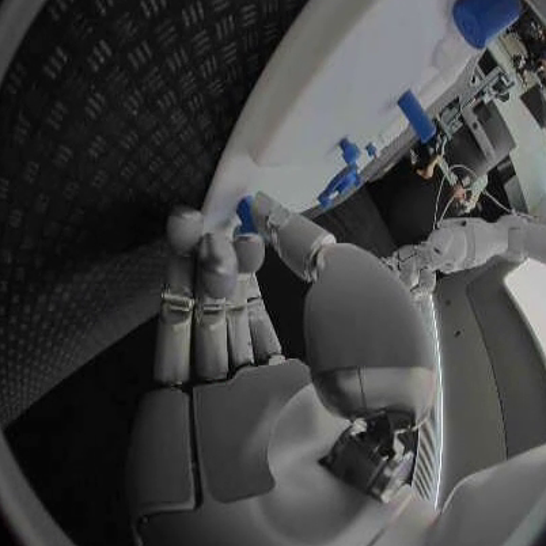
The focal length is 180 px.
<question>Okay, the spot at 284,177 versus the spot at 289,154: which one's closer to the camera? Tell me briefly.</question>
<answer>The spot at 289,154, by the look of it.</answer>
<question>The spot at 234,125 or the spot at 329,186, farther from camera? Tell me briefly.</question>
<answer>Farther: the spot at 329,186</answer>
<question>what's the real distance the spot at 272,178 to the spot at 234,125
Report lengths in cm. Tell me briefly.</question>
<answer>I get 5.8 cm.</answer>
<question>Is the spot at 217,371 less than 11 cm out from the lens? (yes/no)</question>
<answer>Yes</answer>
<question>At what distance from the camera does the spot at 288,117 appear? Report lengths in cm. Tell me briefly.</question>
<answer>5.9 cm or so.</answer>
